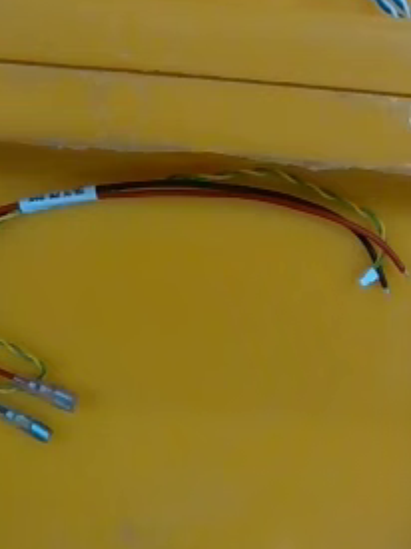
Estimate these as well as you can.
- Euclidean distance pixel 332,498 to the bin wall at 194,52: 16 centimeters
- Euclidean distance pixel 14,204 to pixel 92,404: 7 centimeters
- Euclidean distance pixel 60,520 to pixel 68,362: 6 centimeters
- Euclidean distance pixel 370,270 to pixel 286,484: 8 centimeters
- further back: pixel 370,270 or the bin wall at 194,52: Pixel 370,270
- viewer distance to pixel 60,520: 26 centimeters
